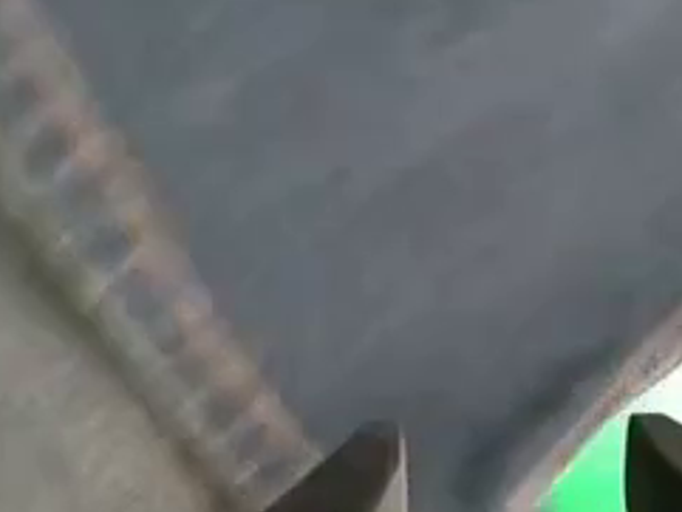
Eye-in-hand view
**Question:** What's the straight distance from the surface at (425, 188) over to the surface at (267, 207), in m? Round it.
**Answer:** 0.04 m

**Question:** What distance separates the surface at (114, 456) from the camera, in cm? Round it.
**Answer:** 17 cm

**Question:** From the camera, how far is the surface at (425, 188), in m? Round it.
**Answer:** 0.20 m

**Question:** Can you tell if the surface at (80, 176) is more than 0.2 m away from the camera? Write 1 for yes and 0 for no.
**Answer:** 0

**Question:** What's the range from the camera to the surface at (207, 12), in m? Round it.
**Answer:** 0.16 m

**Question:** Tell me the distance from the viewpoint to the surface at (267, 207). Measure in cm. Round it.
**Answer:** 18 cm

